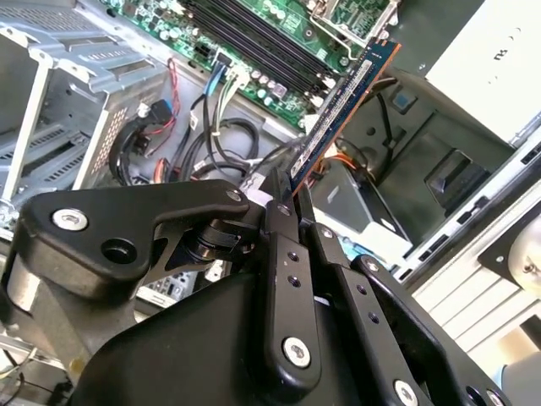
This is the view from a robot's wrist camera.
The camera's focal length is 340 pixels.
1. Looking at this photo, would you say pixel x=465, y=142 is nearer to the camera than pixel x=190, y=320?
No
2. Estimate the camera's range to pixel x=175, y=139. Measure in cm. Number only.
36.8
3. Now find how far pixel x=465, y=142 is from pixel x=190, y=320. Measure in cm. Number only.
29.4
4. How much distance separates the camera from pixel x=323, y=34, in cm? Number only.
31.4
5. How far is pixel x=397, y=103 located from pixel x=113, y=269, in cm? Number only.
35.2
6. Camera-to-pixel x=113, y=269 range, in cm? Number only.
6.3
